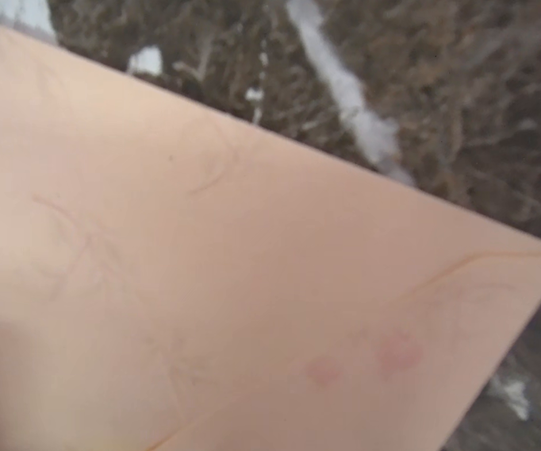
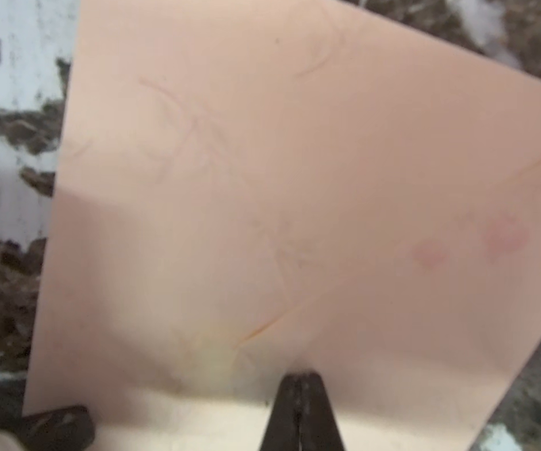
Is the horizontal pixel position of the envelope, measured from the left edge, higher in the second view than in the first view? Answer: yes
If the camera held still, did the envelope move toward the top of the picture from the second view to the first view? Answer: no
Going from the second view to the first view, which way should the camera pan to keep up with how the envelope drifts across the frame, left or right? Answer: left
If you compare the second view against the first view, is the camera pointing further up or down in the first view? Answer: up
